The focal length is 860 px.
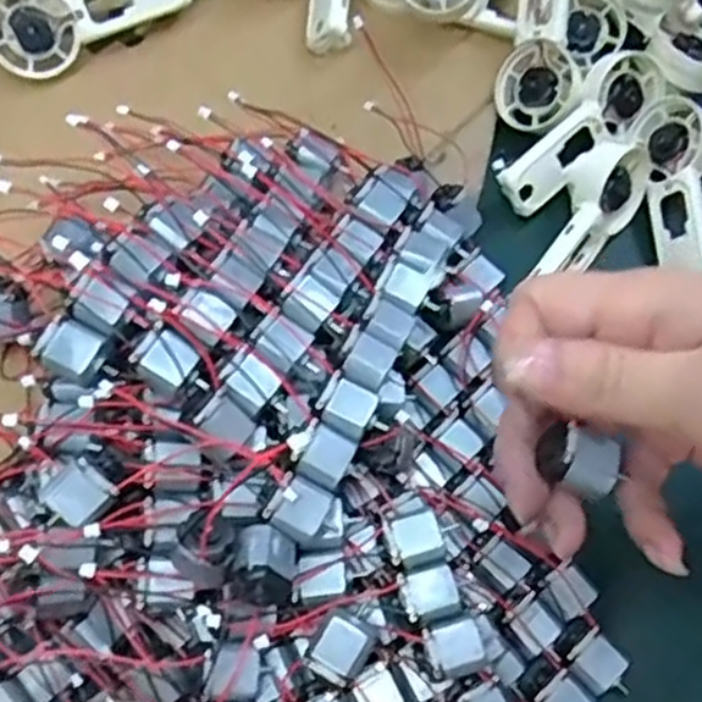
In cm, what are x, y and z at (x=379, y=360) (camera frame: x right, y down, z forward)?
(1.1, 0.4, 31.4)

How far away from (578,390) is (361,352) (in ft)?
0.307

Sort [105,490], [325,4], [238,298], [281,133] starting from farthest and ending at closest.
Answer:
[325,4], [281,133], [238,298], [105,490]

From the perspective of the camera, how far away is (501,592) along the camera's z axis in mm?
325

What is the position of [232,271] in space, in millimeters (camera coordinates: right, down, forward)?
(-43, -29, 322)

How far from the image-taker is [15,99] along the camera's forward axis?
441 millimetres

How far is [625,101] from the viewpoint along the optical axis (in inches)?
15.73

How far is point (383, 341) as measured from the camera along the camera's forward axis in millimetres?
322

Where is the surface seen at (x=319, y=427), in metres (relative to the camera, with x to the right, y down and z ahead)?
(-0.011, 0.027, 0.299)

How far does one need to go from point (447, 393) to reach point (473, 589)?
81 mm

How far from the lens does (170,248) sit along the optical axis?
32.2 centimetres

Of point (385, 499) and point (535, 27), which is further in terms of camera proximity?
point (535, 27)

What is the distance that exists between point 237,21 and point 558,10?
15.9cm

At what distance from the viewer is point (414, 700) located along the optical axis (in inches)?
11.58

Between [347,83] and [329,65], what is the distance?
0.015 metres

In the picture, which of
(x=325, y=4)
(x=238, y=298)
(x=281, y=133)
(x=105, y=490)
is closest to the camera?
(x=105, y=490)

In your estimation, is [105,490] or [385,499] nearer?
[105,490]

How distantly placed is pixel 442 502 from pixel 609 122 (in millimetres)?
201

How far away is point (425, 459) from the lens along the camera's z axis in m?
0.346

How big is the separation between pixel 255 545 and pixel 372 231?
0.136 meters

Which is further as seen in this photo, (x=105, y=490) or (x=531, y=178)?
(x=531, y=178)

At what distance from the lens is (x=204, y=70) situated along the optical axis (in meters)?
0.443

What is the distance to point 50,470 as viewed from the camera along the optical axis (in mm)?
297
